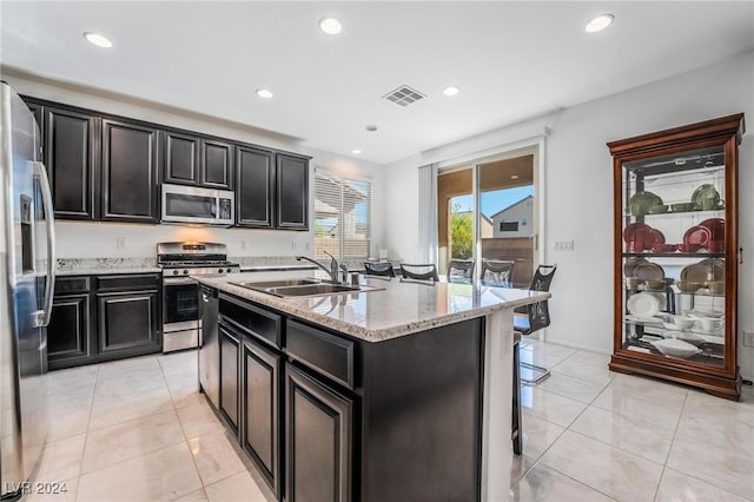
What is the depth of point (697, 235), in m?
2.72
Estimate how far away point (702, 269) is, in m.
2.69
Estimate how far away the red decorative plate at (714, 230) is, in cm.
260.7
